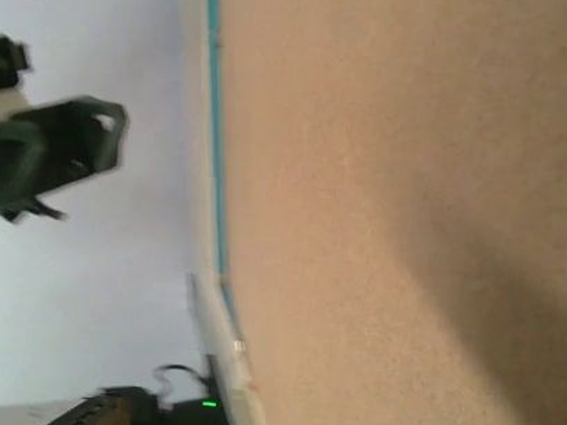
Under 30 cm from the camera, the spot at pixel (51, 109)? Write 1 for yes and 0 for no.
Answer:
0
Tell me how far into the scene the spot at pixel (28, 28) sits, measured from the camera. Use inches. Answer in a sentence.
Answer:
The spot at pixel (28, 28) has a depth from the camera of 29.0 in.
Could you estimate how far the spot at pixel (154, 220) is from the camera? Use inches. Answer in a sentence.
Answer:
Looking through the camera, the spot at pixel (154, 220) is about 34.6 in away.
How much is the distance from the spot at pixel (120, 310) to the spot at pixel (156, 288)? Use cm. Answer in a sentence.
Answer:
distance from the spot at pixel (120, 310) to the spot at pixel (156, 288) is roughly 7.1 cm
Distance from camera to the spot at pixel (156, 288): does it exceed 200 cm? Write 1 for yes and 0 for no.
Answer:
0
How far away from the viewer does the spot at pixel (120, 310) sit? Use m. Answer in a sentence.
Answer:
The spot at pixel (120, 310) is at a depth of 0.921 m.
